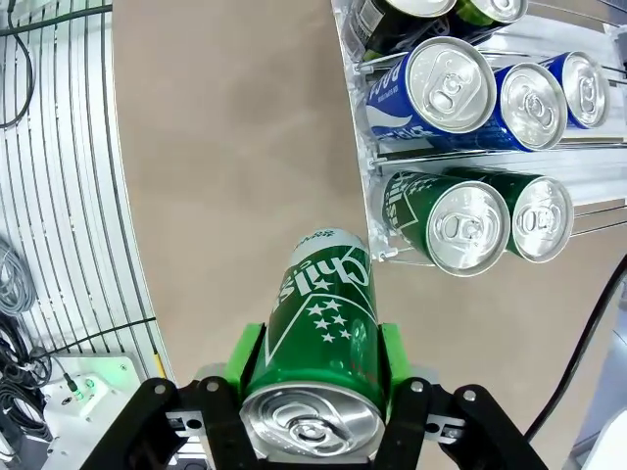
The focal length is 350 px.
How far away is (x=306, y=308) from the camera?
0.12 m

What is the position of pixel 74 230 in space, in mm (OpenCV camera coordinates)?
(-346, -22, 433)

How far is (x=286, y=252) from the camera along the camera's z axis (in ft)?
1.05

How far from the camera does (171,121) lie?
285 mm

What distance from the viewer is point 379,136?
272 mm

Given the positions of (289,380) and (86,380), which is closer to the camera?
(289,380)

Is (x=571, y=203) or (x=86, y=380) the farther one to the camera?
(x=86, y=380)

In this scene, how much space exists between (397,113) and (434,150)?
12.8cm

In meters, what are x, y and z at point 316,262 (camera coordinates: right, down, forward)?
(0.002, 0.008, 0.157)

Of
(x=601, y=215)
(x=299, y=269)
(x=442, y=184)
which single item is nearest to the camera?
(x=299, y=269)

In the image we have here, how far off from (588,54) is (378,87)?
12.09 inches

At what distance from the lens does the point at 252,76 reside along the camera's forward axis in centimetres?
27.9

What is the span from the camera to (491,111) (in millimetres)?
157

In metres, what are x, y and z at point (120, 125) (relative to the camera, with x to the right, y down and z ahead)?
(-0.178, -0.111, 0.281)

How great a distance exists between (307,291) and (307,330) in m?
0.03

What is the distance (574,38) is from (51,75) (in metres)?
0.69

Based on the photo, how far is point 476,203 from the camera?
17.1cm

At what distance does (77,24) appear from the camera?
1.163 feet

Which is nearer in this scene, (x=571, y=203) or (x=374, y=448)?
(x=374, y=448)

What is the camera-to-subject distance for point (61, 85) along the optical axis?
0.38m

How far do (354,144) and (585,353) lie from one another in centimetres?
43.9

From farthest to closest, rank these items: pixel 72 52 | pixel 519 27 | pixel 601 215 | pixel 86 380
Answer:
pixel 86 380
pixel 72 52
pixel 601 215
pixel 519 27

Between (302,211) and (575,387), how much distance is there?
0.48 meters
